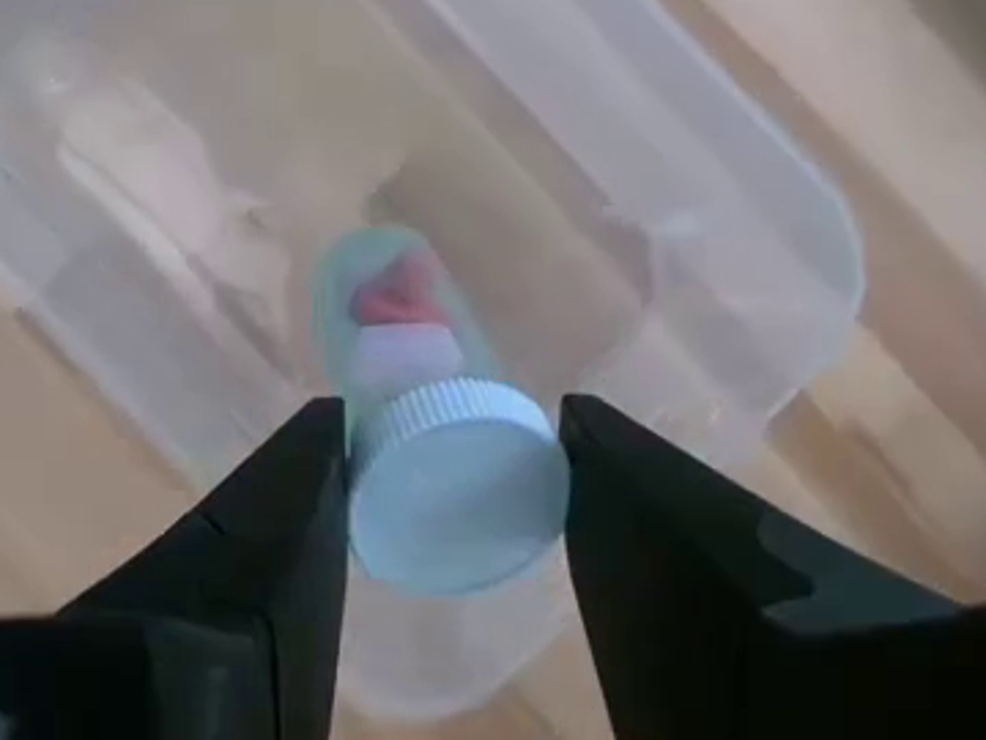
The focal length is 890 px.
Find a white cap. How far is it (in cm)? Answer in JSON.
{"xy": [456, 450], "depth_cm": 9.3}
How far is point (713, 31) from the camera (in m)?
0.245
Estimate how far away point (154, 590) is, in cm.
6.1
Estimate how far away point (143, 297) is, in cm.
24.3
